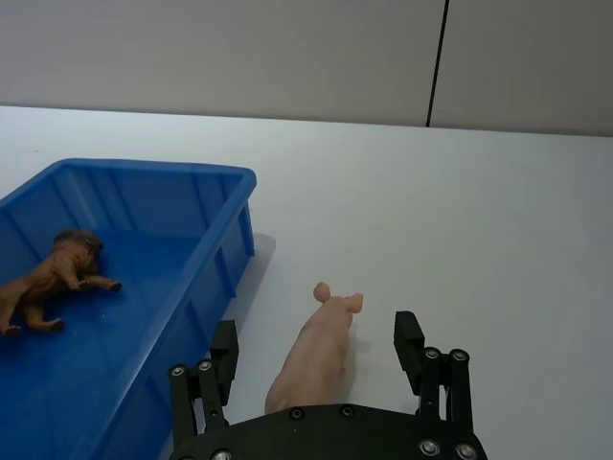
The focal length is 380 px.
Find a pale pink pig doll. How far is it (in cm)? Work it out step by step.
Pixel: (320, 351)
Edge pixels: (292, 346), (346, 364)
Size in the image = sqrt((346 - 292)**2 + (364 - 346)**2) = 57 px
True size ~ 3.1 cm
Depth = focal length * true size / size in the image = 380 * 3.1 / 57 = 20.7 cm
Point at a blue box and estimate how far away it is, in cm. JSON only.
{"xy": [145, 171], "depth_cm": 30.0}
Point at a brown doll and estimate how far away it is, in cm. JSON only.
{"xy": [49, 279], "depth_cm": 25.8}
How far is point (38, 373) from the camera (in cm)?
23.7
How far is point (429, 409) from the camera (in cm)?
13.1
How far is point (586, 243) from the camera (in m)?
0.307
